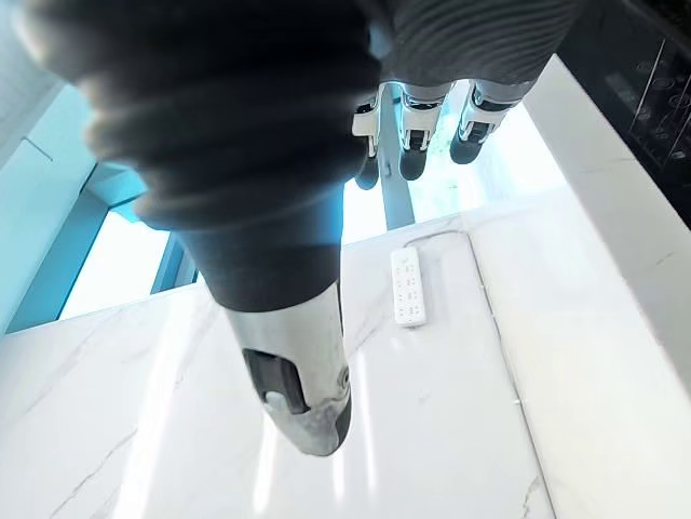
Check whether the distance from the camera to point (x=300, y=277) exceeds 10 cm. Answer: No.
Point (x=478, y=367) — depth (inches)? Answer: The camera is separated from point (x=478, y=367) by 25.7 in.
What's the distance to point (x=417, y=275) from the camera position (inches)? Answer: The camera is separated from point (x=417, y=275) by 32.2 in.
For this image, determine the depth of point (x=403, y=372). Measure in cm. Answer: Point (x=403, y=372) appears at a camera distance of 69.7 cm.
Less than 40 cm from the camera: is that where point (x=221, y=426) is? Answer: No.
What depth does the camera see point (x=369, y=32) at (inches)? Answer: From where the picture was taken, point (x=369, y=32) is about 2.0 in away.
